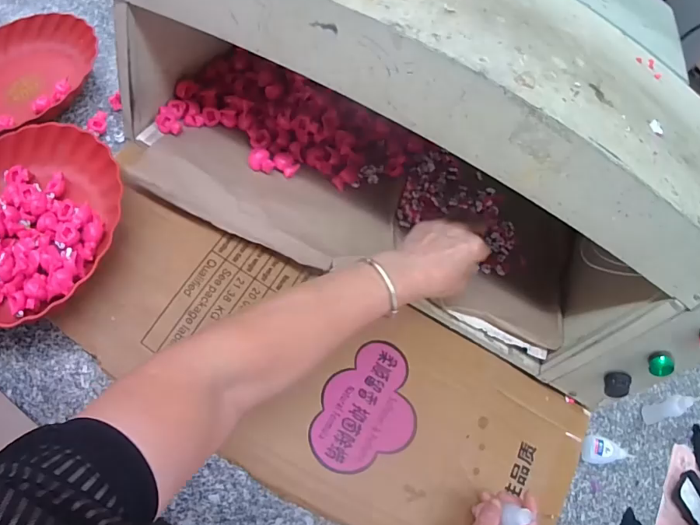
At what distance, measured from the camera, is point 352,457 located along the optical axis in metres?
0.435

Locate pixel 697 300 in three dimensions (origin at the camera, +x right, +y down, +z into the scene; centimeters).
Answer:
(29.1, 2.9, 32.4)

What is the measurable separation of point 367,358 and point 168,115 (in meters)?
0.366

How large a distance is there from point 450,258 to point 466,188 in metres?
0.195

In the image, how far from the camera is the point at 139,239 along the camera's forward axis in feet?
1.580

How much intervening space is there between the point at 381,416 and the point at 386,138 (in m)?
0.344

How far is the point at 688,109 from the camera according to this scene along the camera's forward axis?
0.385 metres

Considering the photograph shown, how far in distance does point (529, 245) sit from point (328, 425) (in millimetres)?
339

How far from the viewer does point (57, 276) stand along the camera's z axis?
395 mm

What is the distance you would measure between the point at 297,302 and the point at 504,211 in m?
0.352

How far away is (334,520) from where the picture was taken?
0.410 m

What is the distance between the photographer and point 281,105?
0.569m

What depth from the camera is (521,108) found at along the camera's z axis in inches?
11.44

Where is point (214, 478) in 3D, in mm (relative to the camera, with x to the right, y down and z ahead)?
(-128, 200, 402)

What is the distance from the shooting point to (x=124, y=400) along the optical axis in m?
0.244

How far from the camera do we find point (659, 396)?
22.04 inches

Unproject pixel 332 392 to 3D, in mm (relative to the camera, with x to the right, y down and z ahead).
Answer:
(-18, 128, 462)
